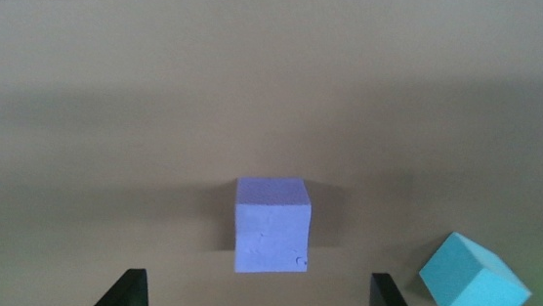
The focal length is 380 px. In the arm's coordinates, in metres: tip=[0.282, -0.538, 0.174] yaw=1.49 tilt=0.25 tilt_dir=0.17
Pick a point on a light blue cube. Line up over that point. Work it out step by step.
Light blue cube: pixel (476, 282)
Going straight down, the gripper lands at: (258, 152)
Error right in the image ≈ 0.187 m
Error up in the image ≈ -0.109 m
Image right, in the arm's axes = (cos(yaw), sin(yaw)) = (cos(1.49), sin(1.49)) = (0.081, 0.997)
Image up, in the arm's axes = (-sin(yaw), cos(yaw)) = (-0.997, 0.081)
Move = error right × image right + error up × image up = 0.187 × (0.081, 0.997) + (-0.109) × (-0.997, 0.081) = (0.124, 0.178) m
New position = tip + move = (0.282, -0.538) + (0.124, 0.178) = (0.406, -0.360) m
Length of the move = √(0.124² + 0.178²) = 0.217 m
Lined up already (within 0.02 m)? 0.217 ≥ 0.02, so no
